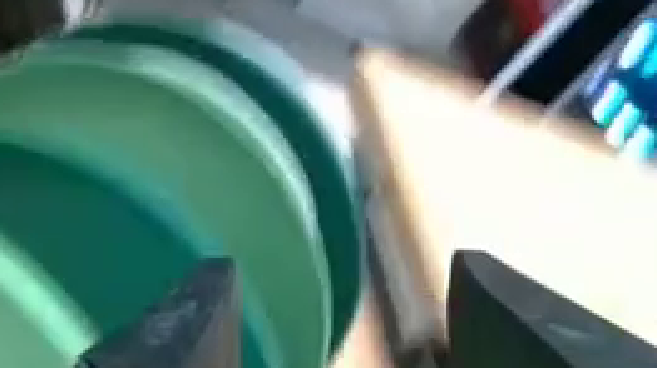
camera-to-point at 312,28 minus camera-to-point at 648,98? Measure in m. -0.44 m
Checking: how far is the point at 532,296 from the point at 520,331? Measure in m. 0.01 m
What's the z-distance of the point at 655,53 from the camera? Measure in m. 3.06 m
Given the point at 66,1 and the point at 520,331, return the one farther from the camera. the point at 66,1
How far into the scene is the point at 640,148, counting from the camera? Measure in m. 3.11 m
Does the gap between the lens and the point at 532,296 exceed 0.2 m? no
